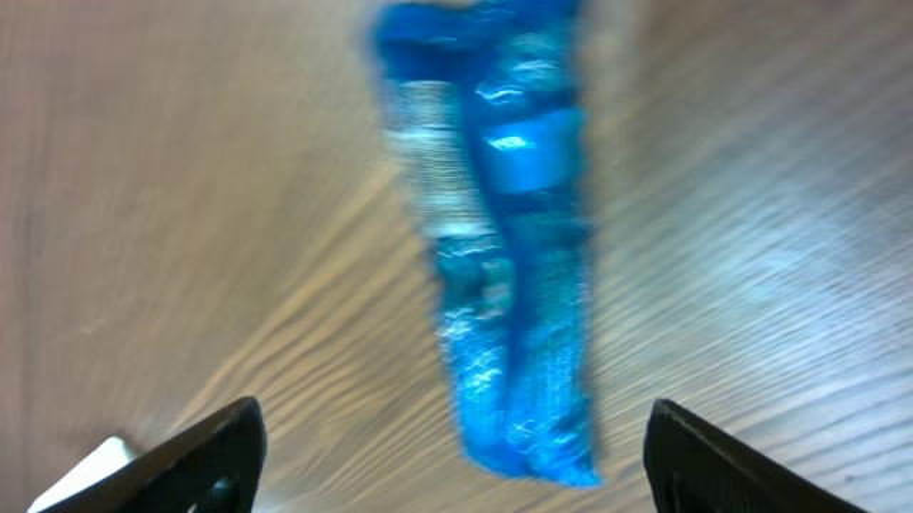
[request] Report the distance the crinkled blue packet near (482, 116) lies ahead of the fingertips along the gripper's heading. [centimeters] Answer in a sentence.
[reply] In the pointing direction, the distance still to close between the jaws and the crinkled blue packet near (482, 116) is 7.3 cm.
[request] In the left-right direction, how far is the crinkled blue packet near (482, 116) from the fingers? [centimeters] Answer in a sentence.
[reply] The side offset from the fingertips to the crinkled blue packet near (482, 116) works out to 0.9 cm to the right.
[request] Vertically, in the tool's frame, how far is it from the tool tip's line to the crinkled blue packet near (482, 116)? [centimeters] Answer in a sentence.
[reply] From the hand camera's perspective, the crinkled blue packet near (482, 116) is offset from the gripper centerline by 5.1 cm up.
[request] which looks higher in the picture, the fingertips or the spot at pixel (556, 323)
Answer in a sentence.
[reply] The spot at pixel (556, 323) is higher in the picture.
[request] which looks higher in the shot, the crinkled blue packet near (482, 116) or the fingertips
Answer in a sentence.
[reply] In the shot, the crinkled blue packet near (482, 116) appears higher than the fingertips.
